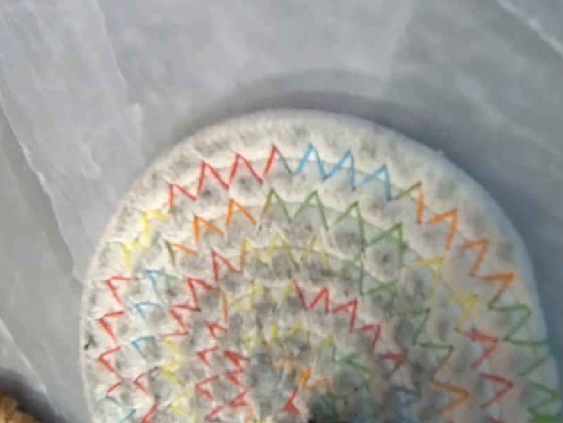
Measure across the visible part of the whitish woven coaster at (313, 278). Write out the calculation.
True size ≈ 10.7 cm
Opposite edges: (82, 340), (555, 372)
Apparent size = √((555 − 82)² + (372 − 340)²) = 474 px
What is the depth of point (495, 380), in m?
0.089
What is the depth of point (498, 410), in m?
0.089
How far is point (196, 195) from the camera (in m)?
0.099
